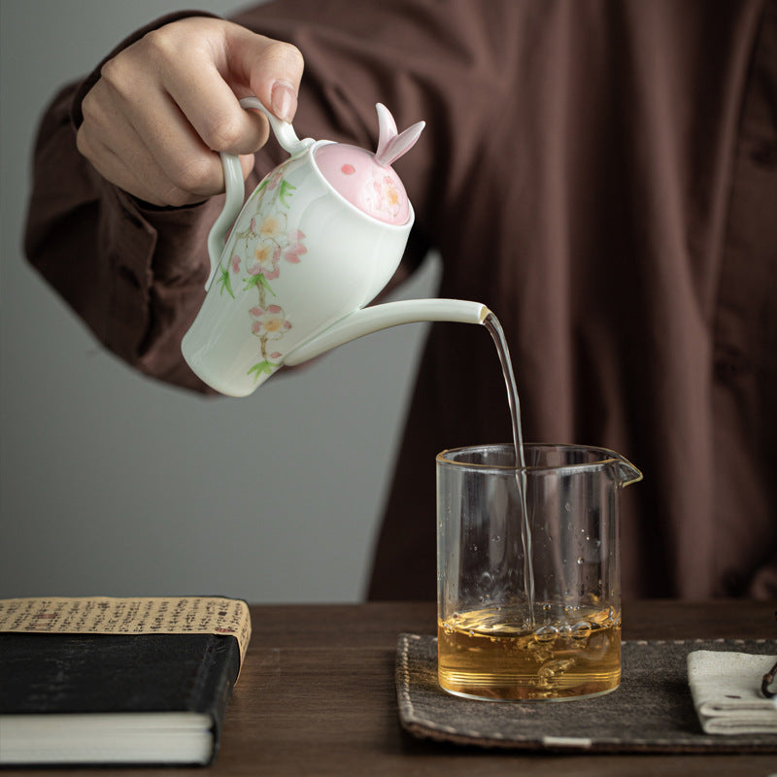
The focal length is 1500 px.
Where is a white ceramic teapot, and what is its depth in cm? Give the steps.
Position in the image: (307, 257)
Edges: (208, 383), (418, 123)
Size in pixels = √((418 - 208)² + (383 - 123)²) = 334 px
Actual size ≈ 14.3 cm
Distance = focal length × actual size / size in pixels = 1500 × 14.3 / 334 = 64.2 cm
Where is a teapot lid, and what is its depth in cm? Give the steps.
Position in the image: (371, 170)
Edges: (368, 215), (378, 103)
Size in pixels = √((378 - 368)² + (215 - 103)²) = 112 px
Actual size ≈ 4.8 cm
Distance = focal length × actual size / size in pixels = 1500 × 4.8 / 112 = 64.3 cm
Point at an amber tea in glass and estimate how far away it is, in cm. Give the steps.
Position in the image: (559, 560)
Edges: (526, 698), (530, 444)
Size in pixels = √((530 - 526)² + (698 - 444)²) = 254 px
Actual size ≈ 10.9 cm
Distance = focal length × actual size / size in pixels = 1500 × 10.9 / 254 = 64.4 cm
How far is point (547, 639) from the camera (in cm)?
63.2
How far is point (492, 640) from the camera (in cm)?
63.1
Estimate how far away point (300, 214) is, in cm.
62.9
